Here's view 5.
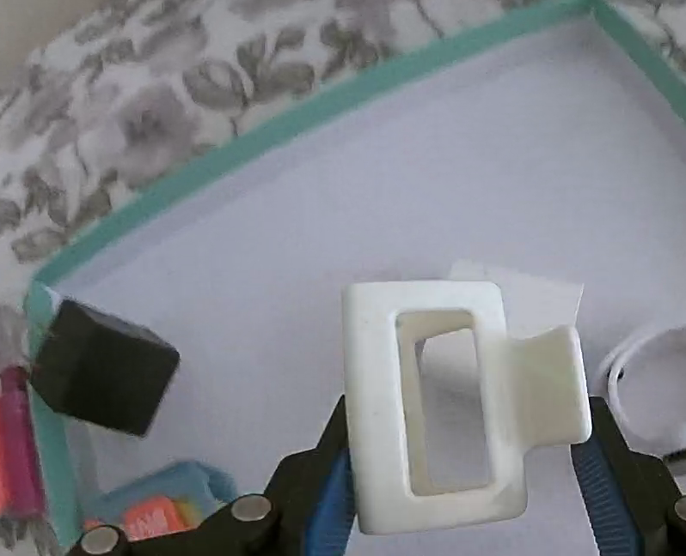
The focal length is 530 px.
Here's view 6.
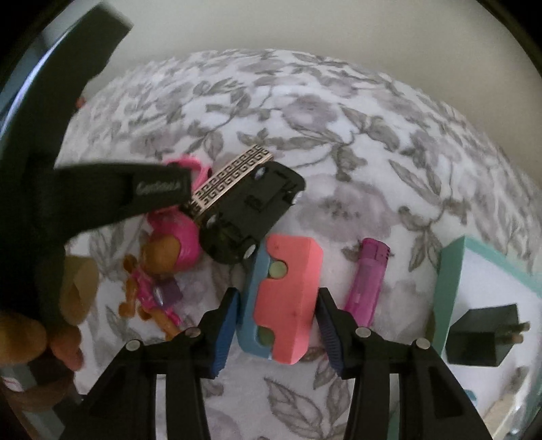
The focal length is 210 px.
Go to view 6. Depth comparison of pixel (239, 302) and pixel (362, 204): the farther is pixel (362, 204).
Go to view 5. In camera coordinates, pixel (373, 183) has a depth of 213 mm.
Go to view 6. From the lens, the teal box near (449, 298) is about 92 mm away.
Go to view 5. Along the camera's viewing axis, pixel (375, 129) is 223 mm out.
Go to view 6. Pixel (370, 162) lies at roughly 156 mm from the camera.
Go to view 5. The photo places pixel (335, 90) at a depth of 201 mm.
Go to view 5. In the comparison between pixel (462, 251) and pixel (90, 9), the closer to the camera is pixel (462, 251).
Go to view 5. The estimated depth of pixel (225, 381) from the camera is 205 mm.
